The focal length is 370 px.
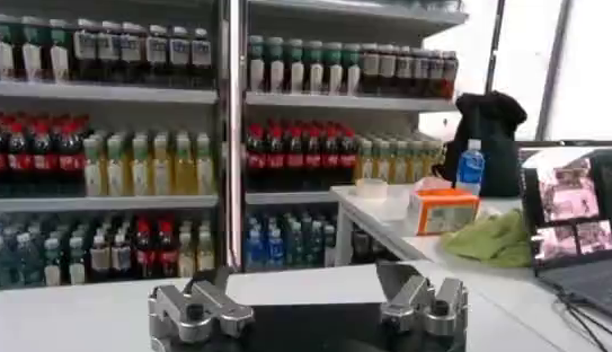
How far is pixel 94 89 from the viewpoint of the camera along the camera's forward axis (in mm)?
1156

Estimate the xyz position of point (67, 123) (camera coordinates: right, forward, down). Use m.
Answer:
(-0.825, 1.266, -0.180)

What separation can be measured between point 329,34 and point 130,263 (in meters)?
1.22

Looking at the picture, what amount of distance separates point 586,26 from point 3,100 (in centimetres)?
303.9

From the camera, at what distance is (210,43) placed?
1279 mm

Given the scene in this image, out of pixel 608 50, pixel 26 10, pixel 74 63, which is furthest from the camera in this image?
pixel 608 50

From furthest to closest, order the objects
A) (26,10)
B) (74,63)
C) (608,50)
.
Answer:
(608,50) > (26,10) > (74,63)

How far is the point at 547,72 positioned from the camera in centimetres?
236.6

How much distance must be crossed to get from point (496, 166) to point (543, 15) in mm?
1610

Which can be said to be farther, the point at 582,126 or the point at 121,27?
the point at 582,126

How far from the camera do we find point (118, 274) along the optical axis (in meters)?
1.28

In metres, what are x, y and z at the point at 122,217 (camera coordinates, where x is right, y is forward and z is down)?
(-0.730, 1.452, 0.163)

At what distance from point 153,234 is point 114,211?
25.3 centimetres

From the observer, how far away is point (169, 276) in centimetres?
133.3

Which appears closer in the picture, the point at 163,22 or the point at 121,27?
the point at 121,27

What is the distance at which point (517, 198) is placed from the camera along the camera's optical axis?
124.6 centimetres

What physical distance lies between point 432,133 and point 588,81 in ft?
4.41

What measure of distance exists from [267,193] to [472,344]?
0.96m

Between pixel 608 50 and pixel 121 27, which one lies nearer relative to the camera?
pixel 121 27

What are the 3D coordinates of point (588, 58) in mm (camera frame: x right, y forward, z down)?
(1730, 2338, -717)

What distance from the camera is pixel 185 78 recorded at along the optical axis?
129.6 cm

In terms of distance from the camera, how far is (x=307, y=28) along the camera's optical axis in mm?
1592

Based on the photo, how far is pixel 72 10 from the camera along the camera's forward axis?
1375mm
